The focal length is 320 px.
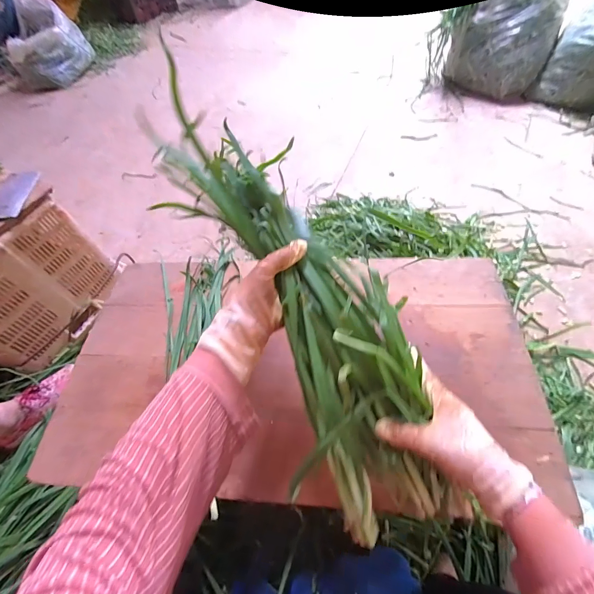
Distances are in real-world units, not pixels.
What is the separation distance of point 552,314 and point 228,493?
102.4cm

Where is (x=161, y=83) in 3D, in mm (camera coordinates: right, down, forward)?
(-874, -1371, 2049)

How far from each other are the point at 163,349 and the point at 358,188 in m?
1.041

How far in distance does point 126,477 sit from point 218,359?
0.117 meters

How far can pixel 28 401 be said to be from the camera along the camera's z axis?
861mm

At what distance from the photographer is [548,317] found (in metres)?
0.950

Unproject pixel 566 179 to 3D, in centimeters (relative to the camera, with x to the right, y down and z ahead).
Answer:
(108.0, -47.1, 127.5)

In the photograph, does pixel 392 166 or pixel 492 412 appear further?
pixel 392 166

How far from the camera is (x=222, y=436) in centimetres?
30.3

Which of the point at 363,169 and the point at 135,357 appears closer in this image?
the point at 135,357

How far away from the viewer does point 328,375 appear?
0.348 metres

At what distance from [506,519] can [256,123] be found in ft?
6.180

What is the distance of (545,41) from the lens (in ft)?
4.731

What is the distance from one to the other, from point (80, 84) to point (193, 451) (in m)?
2.769

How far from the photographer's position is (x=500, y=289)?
1.925 ft

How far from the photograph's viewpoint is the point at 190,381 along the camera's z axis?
0.974 ft

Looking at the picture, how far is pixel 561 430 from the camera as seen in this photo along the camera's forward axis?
718 mm

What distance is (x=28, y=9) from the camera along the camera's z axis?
1.834 m

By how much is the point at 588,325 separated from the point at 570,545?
37.03 inches

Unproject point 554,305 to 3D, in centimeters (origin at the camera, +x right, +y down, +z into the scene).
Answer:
(78.7, 2.5, 97.2)

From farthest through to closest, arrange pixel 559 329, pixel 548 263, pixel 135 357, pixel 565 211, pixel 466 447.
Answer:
pixel 565 211 → pixel 548 263 → pixel 559 329 → pixel 135 357 → pixel 466 447

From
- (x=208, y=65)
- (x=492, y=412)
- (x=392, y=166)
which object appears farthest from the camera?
(x=208, y=65)
